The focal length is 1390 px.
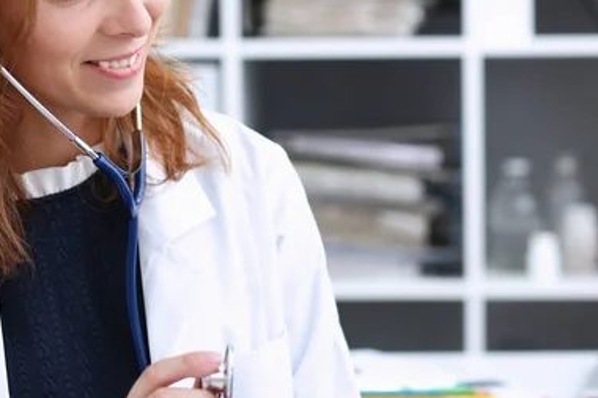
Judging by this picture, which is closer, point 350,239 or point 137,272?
point 137,272

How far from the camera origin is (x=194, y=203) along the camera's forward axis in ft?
4.84

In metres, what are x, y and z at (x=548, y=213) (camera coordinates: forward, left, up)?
(2.87, -0.52, -0.03)

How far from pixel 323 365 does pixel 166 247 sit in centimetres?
21

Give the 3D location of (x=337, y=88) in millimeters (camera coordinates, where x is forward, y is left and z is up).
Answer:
(3013, -84, 239)

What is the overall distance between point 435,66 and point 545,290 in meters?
0.61

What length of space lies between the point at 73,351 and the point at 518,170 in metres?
1.51

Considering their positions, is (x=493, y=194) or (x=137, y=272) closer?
(x=137, y=272)

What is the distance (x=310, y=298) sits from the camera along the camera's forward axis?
4.88ft

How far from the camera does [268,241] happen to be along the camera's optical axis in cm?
147

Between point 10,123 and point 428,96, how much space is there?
165cm

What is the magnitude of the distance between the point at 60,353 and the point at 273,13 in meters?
1.36

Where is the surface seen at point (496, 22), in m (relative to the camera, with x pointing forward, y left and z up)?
(2.62, -0.37, 0.33)

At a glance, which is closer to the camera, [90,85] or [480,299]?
[90,85]

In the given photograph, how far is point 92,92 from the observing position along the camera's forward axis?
1328 millimetres

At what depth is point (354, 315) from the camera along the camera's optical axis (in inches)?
122

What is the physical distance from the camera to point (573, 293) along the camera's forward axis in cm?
263

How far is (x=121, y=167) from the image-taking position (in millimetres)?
1468

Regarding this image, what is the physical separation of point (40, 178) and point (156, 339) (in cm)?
21

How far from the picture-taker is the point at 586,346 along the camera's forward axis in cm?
306

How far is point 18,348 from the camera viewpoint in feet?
4.62
